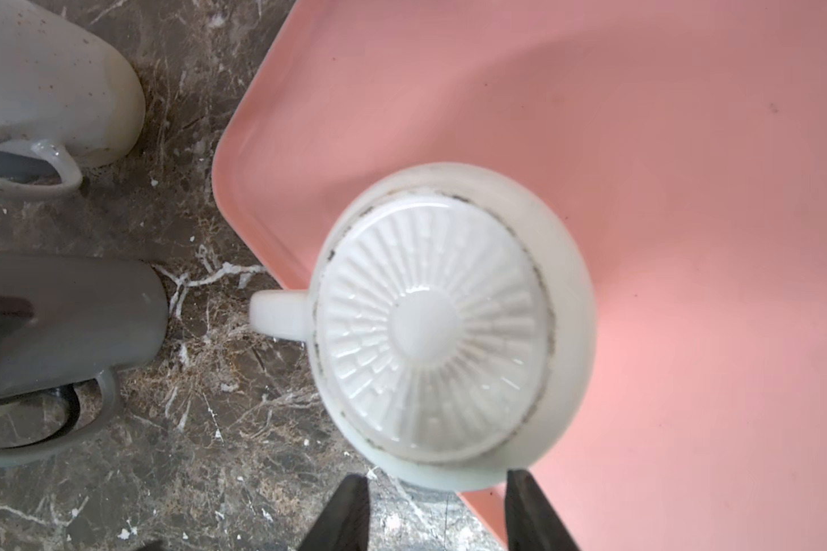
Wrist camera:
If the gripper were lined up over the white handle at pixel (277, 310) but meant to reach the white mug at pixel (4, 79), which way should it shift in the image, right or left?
left
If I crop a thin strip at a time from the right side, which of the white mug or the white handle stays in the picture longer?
the white mug
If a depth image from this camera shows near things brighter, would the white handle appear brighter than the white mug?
yes
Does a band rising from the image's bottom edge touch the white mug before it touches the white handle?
no
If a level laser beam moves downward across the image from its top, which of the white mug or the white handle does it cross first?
the white mug
